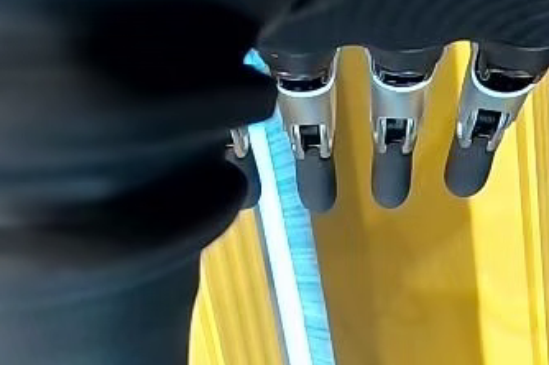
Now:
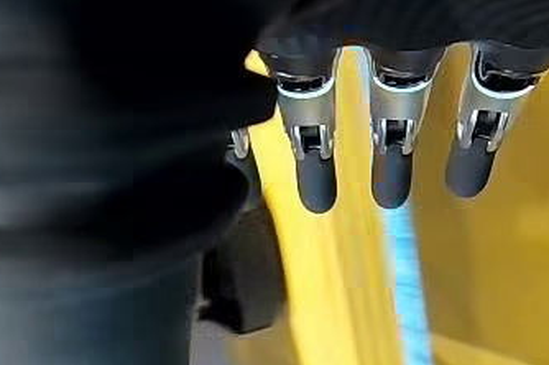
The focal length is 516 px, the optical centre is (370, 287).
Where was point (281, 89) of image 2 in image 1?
on the gripper
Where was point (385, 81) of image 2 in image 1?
on the gripper
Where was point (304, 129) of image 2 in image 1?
on the gripper
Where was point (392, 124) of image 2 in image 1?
on the gripper
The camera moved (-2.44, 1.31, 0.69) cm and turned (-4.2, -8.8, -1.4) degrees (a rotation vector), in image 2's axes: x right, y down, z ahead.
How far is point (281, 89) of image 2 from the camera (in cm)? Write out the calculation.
Same point in image 1: it moves with the camera, so can't triangulate
Depth by eye ≈ 13.2 cm
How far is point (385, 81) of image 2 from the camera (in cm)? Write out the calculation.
Same point in image 1: it moves with the camera, so can't triangulate
Depth by eye ≈ 13.4 cm
